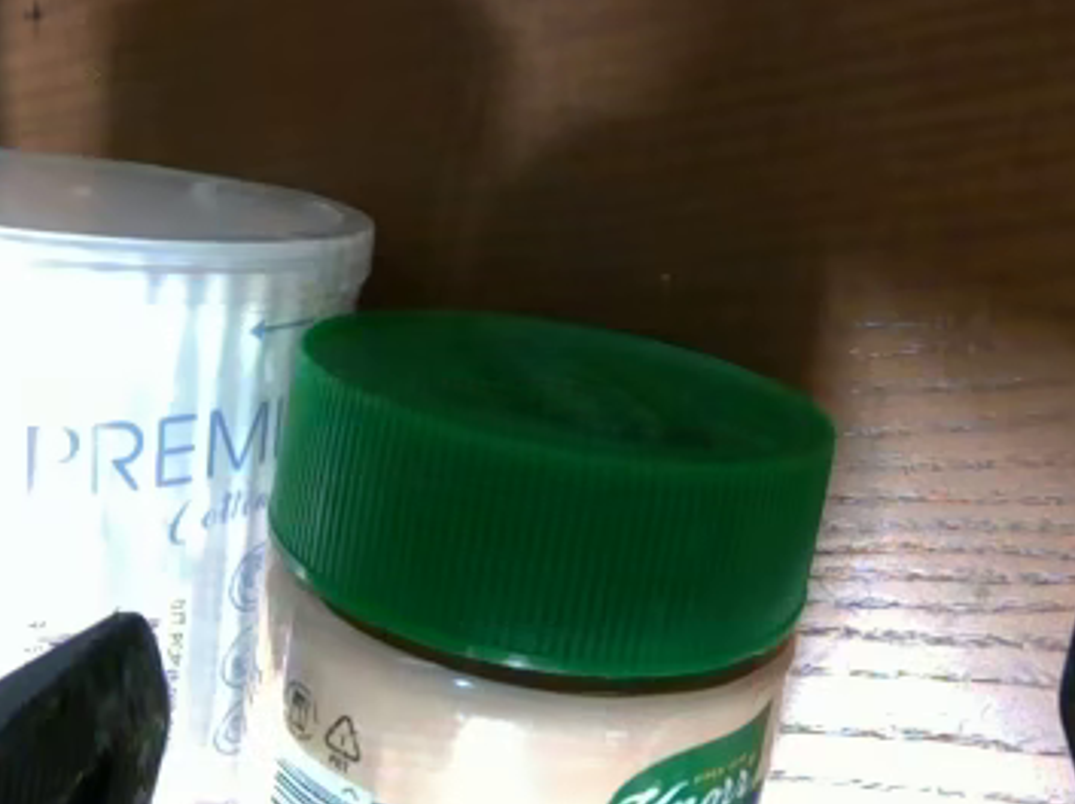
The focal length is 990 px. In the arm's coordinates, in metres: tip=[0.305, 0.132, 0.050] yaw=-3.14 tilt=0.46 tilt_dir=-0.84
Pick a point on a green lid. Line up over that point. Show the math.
Green lid: pixel (549, 497)
Where the gripper would land: (594, 699)
Error right in the image ≈ -0.004 m
Error up in the image ≈ 0.020 m
Image right, in the arm's axes = (cos(yaw), sin(yaw)) = (cos(-3.14), sin(-3.14)) = (-1.000, -0.002)
Image up, in the arm's axes = (-sin(yaw), cos(yaw)) = (0.002, -1.000)
Move = error right * image right + error up * image up = -0.004 * (-1.000, -0.002) + 0.020 * (0.002, -1.000) = (0.004, -0.020) m
Target = tip + move = (0.305, 0.132) + (0.004, -0.020) = (0.309, 0.112) m
Distance to move = sqrt(0.004^2 + (-0.020)^2) = 0.02040 m
Already lined up (within 0.02 m)? 0.02040 >= 0.02, so no
